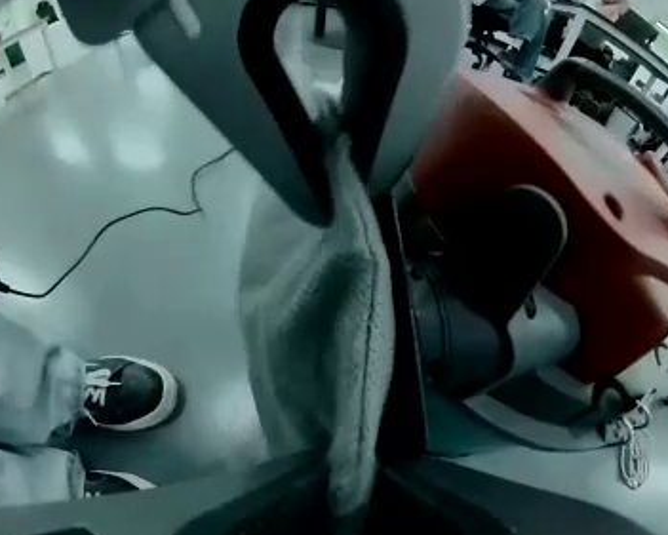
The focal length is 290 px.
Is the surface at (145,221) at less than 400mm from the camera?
No.

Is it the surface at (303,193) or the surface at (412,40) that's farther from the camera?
surface at (303,193)

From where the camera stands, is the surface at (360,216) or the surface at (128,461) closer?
surface at (360,216)

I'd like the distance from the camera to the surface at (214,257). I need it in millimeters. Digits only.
553

